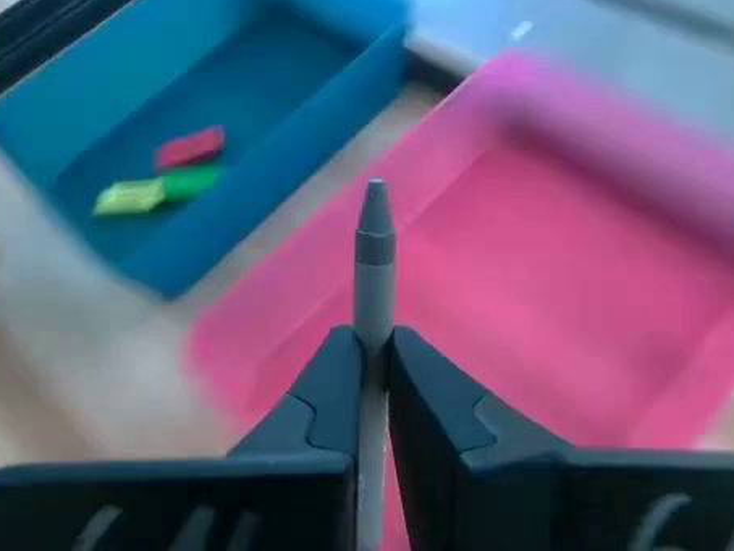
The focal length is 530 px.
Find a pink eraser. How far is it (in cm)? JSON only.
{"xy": [199, 146], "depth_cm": 38.7}
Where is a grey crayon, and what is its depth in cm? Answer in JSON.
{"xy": [375, 233], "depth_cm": 9.2}
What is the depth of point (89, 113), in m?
0.406
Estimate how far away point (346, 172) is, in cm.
37.1
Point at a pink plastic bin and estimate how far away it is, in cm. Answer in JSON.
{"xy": [613, 251], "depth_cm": 30.8}
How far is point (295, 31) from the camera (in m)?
0.449
